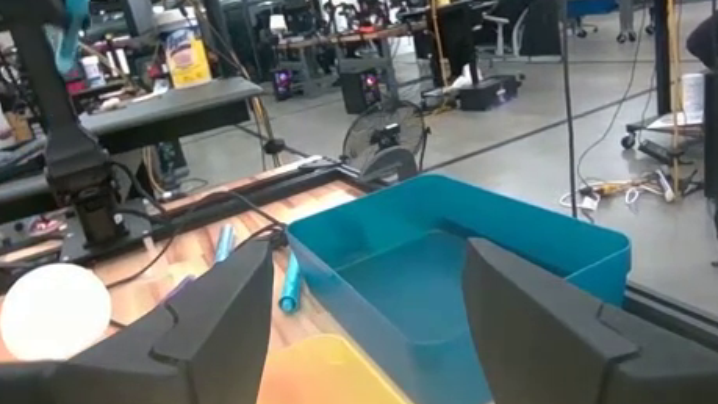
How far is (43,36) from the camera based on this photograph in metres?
0.597

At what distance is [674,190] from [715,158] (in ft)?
0.815

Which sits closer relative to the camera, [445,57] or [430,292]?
[430,292]

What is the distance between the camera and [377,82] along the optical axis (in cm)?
561.0

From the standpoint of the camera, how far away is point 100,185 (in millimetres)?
684

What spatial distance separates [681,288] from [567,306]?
2.071m

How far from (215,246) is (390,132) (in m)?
2.481

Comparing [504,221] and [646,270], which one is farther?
[646,270]

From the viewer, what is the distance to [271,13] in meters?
5.501

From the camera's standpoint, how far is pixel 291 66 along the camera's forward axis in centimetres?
601.4

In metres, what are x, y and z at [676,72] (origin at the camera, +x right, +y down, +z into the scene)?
(1.820, -0.746, 2.986)

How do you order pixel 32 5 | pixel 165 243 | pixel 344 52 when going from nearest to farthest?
pixel 32 5, pixel 165 243, pixel 344 52

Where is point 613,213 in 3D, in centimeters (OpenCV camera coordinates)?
(116.7, 5.0, 241.1)

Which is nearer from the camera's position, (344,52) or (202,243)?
(202,243)

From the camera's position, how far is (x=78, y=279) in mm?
294

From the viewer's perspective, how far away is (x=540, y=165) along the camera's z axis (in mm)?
3185

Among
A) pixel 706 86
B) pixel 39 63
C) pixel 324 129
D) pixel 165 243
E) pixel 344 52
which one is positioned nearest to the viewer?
pixel 39 63

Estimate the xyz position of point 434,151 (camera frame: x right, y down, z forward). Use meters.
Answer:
(0.564, -0.391, 3.896)

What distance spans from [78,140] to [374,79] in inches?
203.31

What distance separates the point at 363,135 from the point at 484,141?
1.177m

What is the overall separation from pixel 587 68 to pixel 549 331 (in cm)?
598.9

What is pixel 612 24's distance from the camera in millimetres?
6869

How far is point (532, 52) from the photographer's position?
215.96 inches
